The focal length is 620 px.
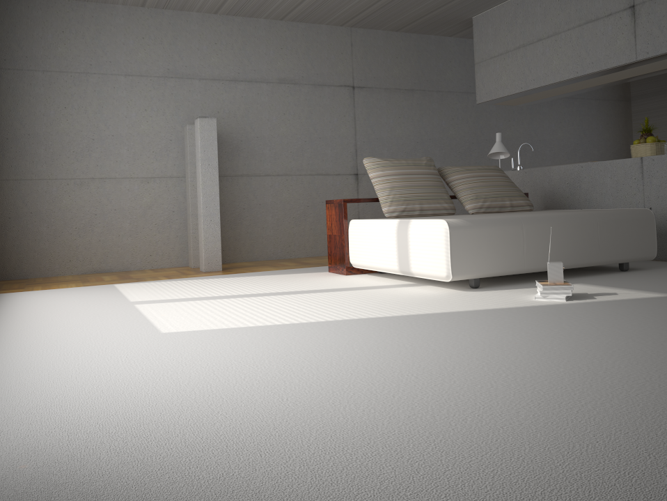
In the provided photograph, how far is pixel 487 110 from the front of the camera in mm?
9375

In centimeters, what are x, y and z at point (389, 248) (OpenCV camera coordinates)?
(46, -2, 508)

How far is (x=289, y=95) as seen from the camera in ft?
26.3

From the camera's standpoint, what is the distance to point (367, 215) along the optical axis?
8.57 m

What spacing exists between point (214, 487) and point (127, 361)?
1.41 m

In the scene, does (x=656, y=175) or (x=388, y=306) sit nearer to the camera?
(x=388, y=306)

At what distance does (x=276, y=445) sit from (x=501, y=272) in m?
3.19

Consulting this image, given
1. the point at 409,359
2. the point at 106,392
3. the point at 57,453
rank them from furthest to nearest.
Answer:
1. the point at 409,359
2. the point at 106,392
3. the point at 57,453

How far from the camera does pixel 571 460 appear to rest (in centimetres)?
154

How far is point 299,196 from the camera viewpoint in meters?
8.14

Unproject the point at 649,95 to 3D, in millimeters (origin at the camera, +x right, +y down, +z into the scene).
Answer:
(5416, -2657, 10347)

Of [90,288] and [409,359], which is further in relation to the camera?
[90,288]

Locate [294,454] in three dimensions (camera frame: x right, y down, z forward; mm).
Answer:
(-102, 525, 1646)

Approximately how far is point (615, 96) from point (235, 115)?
683 cm

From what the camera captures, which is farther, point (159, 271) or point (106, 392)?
point (159, 271)

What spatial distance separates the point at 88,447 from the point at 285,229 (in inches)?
251

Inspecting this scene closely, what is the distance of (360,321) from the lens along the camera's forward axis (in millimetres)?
3459

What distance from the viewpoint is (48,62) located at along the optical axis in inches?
267

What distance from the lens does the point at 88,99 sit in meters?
6.99

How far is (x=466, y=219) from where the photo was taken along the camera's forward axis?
448 centimetres

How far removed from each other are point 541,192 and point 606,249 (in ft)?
7.79

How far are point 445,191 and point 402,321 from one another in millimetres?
2814

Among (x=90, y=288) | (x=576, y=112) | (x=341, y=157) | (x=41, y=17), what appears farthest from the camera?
(x=576, y=112)
